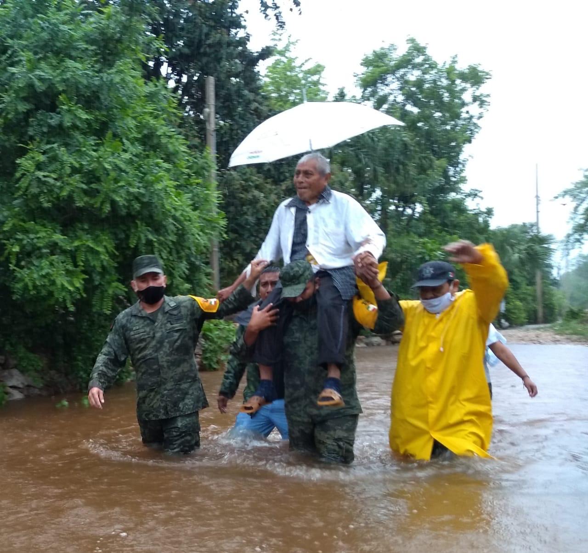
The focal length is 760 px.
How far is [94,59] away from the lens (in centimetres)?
930

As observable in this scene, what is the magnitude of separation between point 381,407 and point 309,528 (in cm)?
558

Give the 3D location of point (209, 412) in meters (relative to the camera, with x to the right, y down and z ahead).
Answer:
(-0.98, 1.57, 8.81)

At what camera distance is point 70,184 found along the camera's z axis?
27.7 ft

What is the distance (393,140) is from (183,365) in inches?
763

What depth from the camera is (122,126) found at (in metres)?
9.28

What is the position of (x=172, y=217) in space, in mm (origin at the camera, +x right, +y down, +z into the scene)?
(-1489, -726, 9352)

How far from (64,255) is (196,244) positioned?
195 centimetres

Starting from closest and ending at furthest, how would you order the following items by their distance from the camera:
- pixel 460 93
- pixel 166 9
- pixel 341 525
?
pixel 341 525
pixel 166 9
pixel 460 93

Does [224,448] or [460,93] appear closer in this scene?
[224,448]

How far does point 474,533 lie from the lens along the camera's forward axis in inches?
153

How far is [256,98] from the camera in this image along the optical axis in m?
19.2

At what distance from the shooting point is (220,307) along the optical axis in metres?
5.72

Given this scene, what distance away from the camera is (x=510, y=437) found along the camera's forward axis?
7.38 m

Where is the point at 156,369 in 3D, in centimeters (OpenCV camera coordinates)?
(-102, 69, 563)

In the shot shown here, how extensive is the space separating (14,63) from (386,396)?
6.44 meters

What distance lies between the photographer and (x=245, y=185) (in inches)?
697

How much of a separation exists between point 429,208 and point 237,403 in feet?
68.3

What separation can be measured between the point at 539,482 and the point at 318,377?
1657mm

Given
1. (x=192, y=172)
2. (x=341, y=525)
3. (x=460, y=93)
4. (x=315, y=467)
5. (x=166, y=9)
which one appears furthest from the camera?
(x=460, y=93)

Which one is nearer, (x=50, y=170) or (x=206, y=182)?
(x=50, y=170)

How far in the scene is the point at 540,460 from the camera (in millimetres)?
6004
